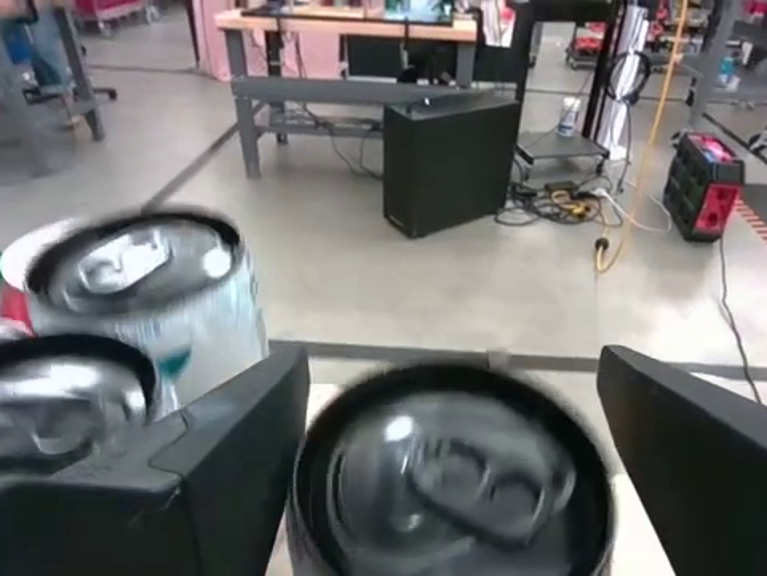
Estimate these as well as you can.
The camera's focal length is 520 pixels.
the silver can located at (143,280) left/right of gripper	Left.
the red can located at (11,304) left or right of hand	Left.
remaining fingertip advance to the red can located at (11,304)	7.7 centimetres.
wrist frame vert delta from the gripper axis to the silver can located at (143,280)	Up: 0.8 centimetres.
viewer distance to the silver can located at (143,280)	13.7 centimetres.
